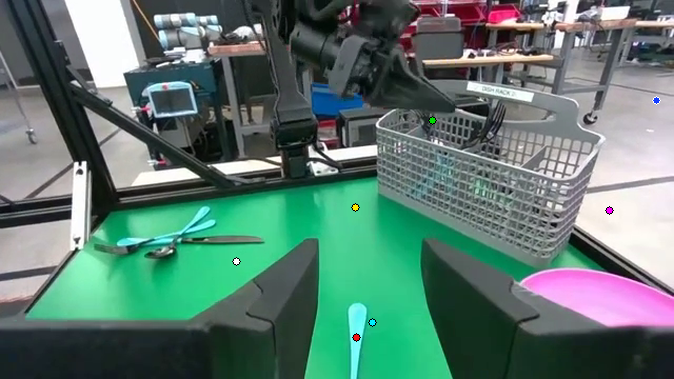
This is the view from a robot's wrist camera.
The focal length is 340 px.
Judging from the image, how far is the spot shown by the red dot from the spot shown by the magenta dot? Approx. 2351 mm
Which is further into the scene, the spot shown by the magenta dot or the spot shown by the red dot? The spot shown by the magenta dot
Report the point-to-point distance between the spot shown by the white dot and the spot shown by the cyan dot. Approx. 217 mm
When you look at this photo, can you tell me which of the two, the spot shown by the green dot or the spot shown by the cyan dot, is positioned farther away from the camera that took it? The spot shown by the green dot
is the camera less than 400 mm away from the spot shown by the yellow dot Nope
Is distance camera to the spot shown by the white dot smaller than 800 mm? Yep
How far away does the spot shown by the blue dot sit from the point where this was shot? Approx. 4074 mm
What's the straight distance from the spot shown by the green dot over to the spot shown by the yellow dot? Approx. 201 mm
